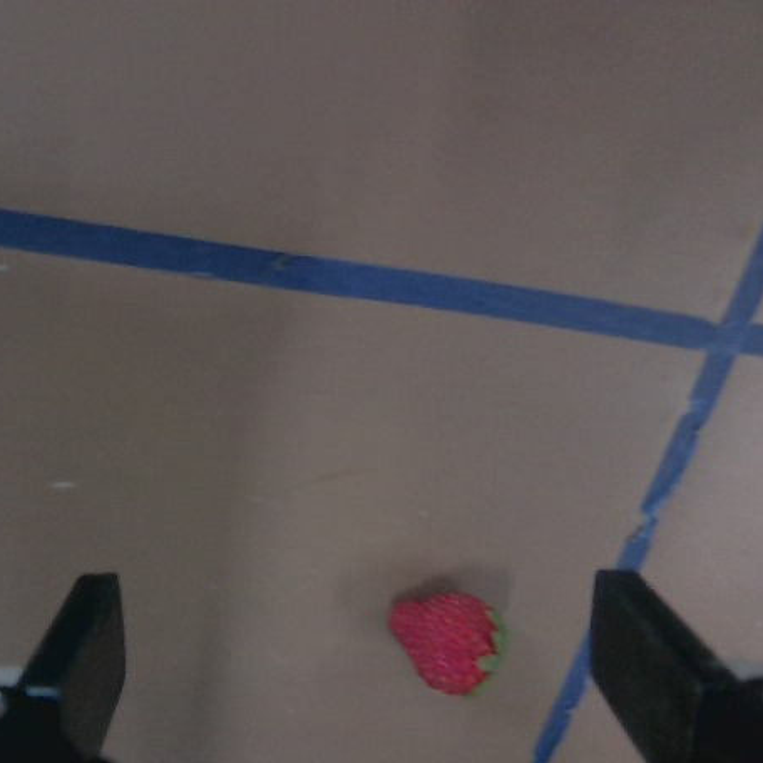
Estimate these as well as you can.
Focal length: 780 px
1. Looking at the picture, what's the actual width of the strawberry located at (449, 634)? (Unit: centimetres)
It's about 3.2 centimetres across.
